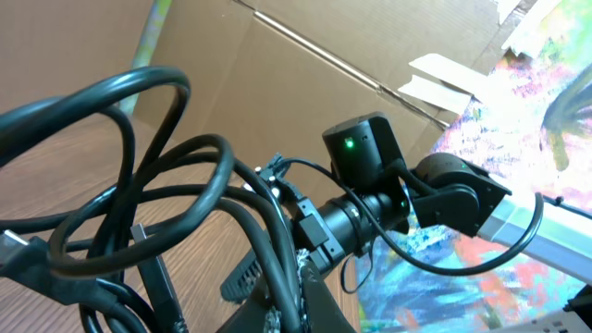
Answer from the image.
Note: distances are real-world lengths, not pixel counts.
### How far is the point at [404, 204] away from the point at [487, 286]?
The Euclidean distance from the point at [404, 204] to the point at [487, 286] measures 90.2 cm.

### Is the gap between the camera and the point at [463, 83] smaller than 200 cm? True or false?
true

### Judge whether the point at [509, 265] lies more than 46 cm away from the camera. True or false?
true

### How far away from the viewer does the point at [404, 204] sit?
The scene depth at the point at [404, 204] is 31.1 cm.

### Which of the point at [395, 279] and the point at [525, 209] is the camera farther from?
Between the point at [395, 279] and the point at [525, 209], the one lying at greater depth is the point at [395, 279].

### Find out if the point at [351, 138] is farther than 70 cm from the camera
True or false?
false

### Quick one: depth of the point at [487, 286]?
Measured from the camera, the point at [487, 286] is 96.8 cm away.

